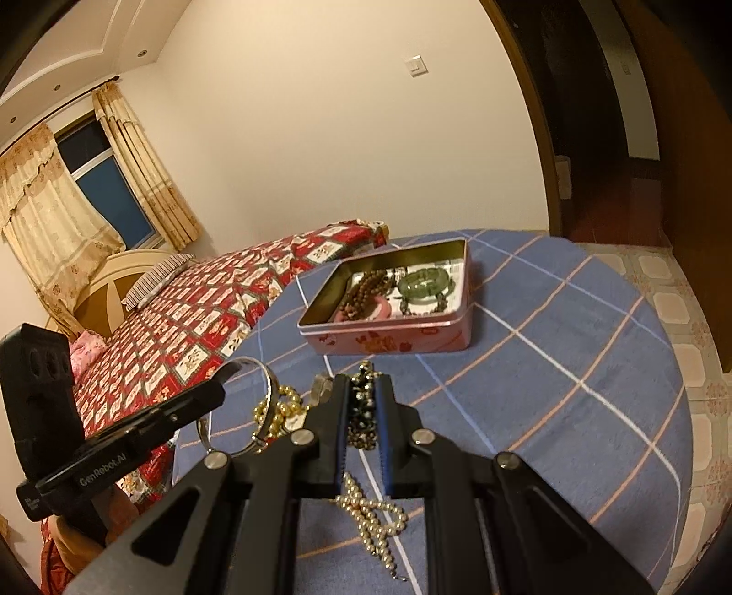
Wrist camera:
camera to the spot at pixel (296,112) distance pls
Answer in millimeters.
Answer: roughly 1360 millimeters
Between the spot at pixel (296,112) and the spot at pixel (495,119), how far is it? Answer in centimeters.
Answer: roughly 113.5 centimeters
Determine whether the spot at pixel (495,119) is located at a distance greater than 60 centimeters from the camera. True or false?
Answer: true
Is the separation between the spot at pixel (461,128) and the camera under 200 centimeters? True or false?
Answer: true
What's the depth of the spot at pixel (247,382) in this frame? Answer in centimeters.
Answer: roughly 36.3 centimeters
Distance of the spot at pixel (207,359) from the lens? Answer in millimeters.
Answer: roughly 475 millimeters
